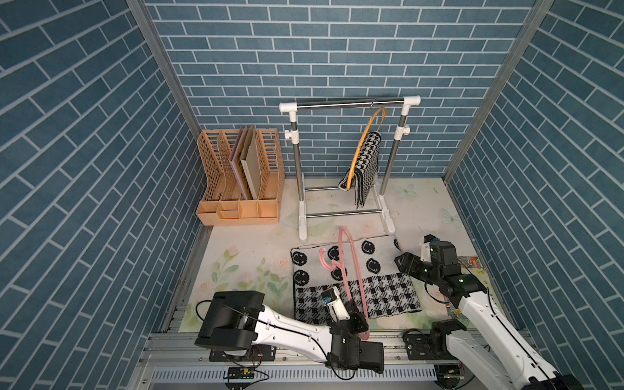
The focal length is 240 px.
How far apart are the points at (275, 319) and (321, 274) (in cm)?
45.5
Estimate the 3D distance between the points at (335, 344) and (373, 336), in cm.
33.4
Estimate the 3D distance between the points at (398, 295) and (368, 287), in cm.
10.4
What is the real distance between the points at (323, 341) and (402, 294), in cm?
43.9
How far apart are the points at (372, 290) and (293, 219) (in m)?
0.45
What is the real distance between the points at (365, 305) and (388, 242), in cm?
27.0
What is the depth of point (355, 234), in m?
1.02
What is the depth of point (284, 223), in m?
1.06
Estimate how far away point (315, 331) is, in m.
0.49
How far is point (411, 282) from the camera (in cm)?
87.0
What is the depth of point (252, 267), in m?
0.92
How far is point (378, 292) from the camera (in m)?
0.83
